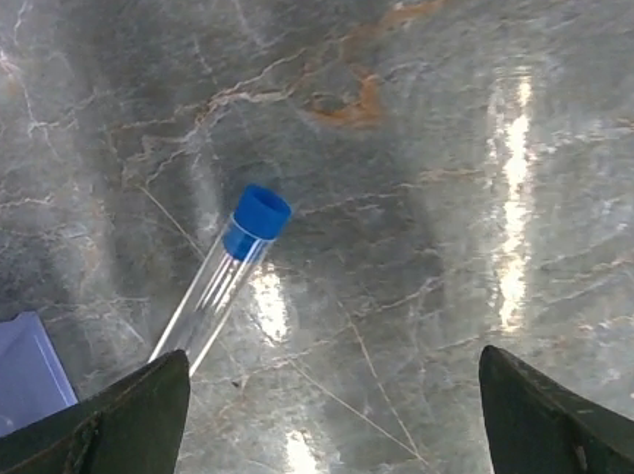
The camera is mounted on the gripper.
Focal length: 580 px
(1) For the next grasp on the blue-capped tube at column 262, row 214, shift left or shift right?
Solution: Easy: left.
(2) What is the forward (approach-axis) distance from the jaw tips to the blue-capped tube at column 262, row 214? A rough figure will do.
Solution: About 2 cm, forward only.
